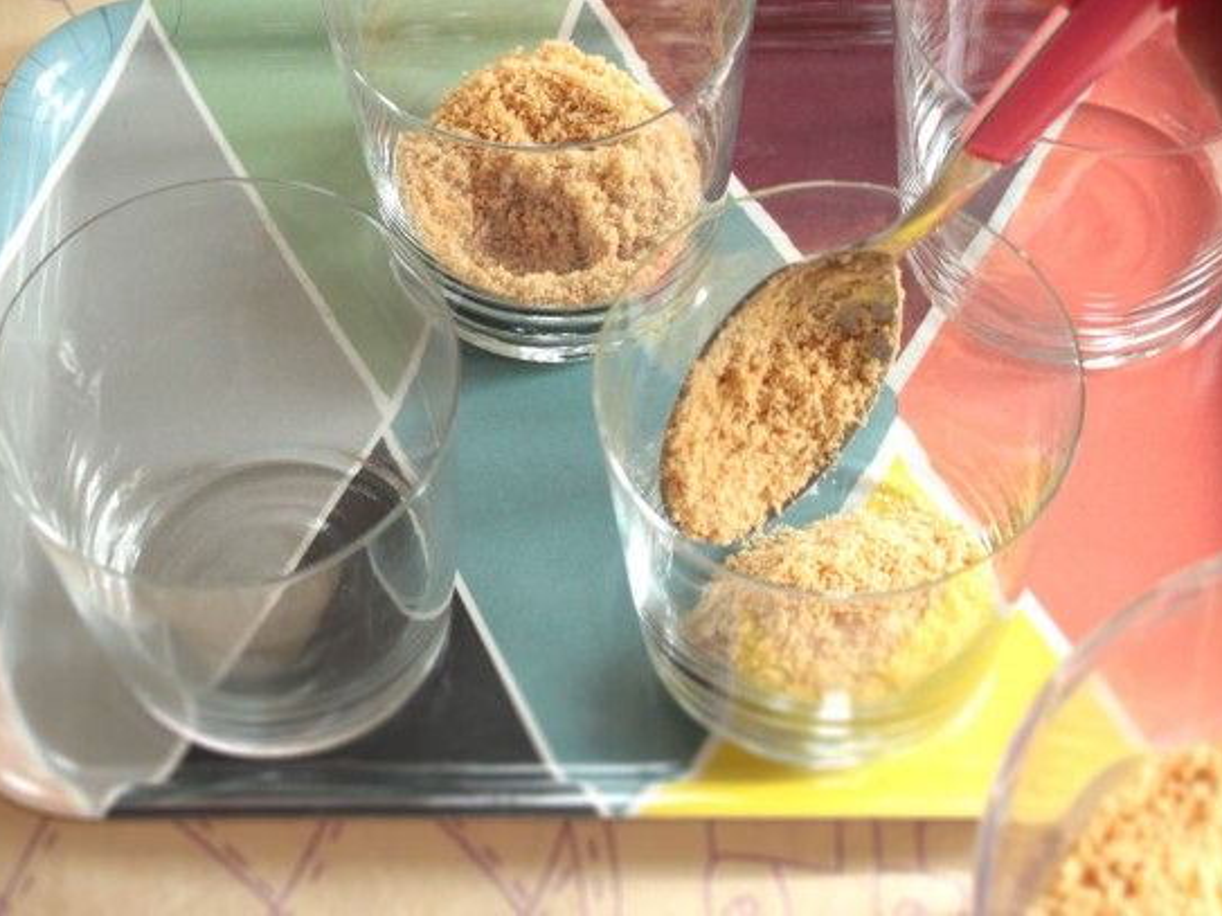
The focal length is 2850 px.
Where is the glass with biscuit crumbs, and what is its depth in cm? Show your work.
Pixel: (865, 516)
Edge pixels: (797, 764), (869, 187)
Span in pixels = √((869 - 797)² + (764 - 187)²) = 581 px
True span ≈ 10.4 cm
Distance from the camera = focal length · true span / span in pixels = 2850 · 10.4 / 581 = 51.0 cm
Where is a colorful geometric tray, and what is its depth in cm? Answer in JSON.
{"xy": [545, 467], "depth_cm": 52.1}
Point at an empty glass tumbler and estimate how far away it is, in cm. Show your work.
Pixel: (237, 455)
Edge pixels: (160, 190), (322, 748)
Span in pixels = √((322 - 160)² + (748 - 190)²) = 581 px
True span ≈ 10.7 cm
Distance from the camera = focal length · true span / span in pixels = 2850 · 10.7 / 581 = 52.5 cm
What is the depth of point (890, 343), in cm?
52.3
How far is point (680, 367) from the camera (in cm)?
52.5
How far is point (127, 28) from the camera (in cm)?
58.6
